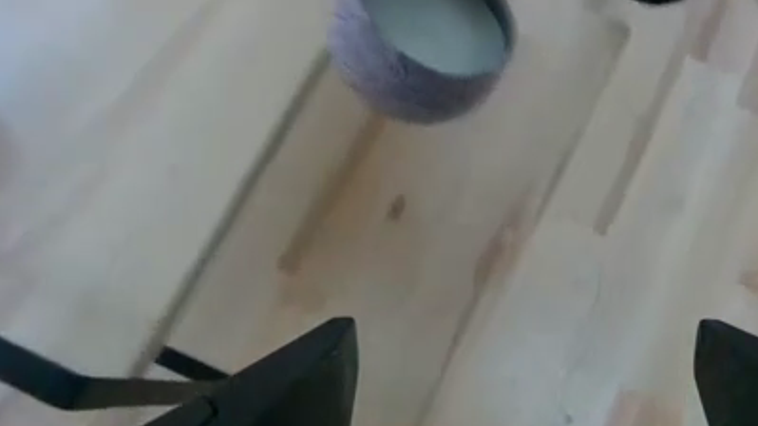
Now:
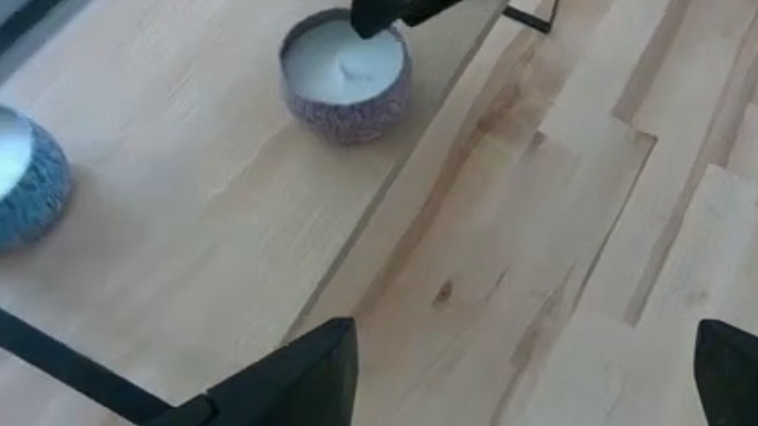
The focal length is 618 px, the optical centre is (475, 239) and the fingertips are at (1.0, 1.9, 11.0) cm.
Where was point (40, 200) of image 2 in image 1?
out of view
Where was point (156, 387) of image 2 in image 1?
[36, 341]
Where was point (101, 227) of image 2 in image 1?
out of view
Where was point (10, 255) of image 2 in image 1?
out of view
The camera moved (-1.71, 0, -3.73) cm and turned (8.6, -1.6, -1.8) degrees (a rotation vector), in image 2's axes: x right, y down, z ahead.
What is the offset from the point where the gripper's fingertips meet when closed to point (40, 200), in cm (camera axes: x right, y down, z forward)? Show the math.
Match in image 1: out of view, so can't triangulate
Depth by eye ≈ 26.2 cm
Right of the camera ≈ -18.7 cm
Down from the camera ≈ -1.7 cm
From the fingertips = (right, down, depth) - fingertips = (-18.7, -1.7, 26.2) - (1.0, 1.9, 11.0) = (-19.7, -3.6, 15.2) cm
Between the fingers? no
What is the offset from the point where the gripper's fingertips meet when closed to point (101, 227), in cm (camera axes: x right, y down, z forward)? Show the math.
Match in image 1: out of view, so can't triangulate
Depth by eye ≈ 27.8 cm
Right of the camera ≈ -17.0 cm
Down from the camera ≈ -0.6 cm
From the fingertips = (right, down, depth) - fingertips = (-17.0, -0.6, 27.8) - (1.0, 1.9, 11.0) = (-18.0, -2.5, 16.8) cm
Between the fingers? no
